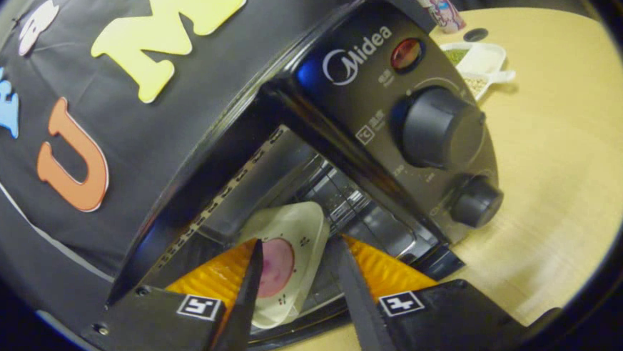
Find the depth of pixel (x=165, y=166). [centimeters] 46.9 cm
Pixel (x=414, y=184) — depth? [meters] 0.105 m
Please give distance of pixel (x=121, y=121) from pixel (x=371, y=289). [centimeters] 59.5 cm
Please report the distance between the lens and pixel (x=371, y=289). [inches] 3.3 in
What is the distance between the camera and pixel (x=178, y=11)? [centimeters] 32.1 cm
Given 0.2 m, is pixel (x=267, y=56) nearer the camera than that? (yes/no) no
